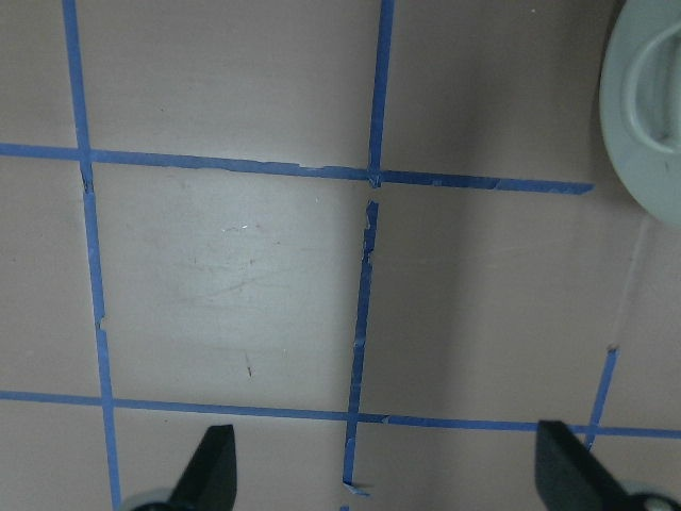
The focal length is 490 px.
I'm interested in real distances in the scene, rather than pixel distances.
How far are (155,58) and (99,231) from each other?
0.153m

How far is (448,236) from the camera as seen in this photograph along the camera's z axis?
42.7cm

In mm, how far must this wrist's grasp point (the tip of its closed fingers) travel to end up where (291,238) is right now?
282

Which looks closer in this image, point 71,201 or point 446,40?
point 446,40

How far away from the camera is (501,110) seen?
393mm

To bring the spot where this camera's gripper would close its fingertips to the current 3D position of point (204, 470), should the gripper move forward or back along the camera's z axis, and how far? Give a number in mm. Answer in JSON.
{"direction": "back", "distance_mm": 41}

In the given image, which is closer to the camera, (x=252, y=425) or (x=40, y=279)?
(x=40, y=279)

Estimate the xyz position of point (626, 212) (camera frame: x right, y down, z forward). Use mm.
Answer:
(241, -38, 420)

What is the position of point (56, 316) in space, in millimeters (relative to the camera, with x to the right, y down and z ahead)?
(-262, 54, 451)

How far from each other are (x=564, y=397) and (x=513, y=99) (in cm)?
28.8

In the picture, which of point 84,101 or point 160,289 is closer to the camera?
point 84,101

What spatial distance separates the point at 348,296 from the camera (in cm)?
44.4

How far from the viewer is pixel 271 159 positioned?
405mm

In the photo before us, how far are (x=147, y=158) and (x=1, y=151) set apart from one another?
0.119 metres

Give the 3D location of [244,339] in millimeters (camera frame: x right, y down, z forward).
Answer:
(-92, 76, 458)

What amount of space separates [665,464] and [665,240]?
0.812 ft

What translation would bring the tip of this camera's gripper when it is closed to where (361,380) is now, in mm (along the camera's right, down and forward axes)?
(5, 61, 313)

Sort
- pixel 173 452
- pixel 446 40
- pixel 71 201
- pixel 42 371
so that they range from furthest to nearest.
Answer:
pixel 173 452
pixel 42 371
pixel 71 201
pixel 446 40

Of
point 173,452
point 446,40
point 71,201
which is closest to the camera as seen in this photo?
point 446,40

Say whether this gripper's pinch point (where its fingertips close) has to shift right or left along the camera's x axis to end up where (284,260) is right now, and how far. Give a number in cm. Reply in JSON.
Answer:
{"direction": "left", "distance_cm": 6.4}

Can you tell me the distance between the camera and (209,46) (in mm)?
377

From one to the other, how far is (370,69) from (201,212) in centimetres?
18.1

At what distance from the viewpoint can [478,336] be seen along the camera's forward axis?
0.458 m

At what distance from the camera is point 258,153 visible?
40.3cm

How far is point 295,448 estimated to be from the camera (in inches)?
19.60

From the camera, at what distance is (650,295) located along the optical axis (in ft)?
1.460

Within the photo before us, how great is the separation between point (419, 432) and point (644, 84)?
1.173 ft
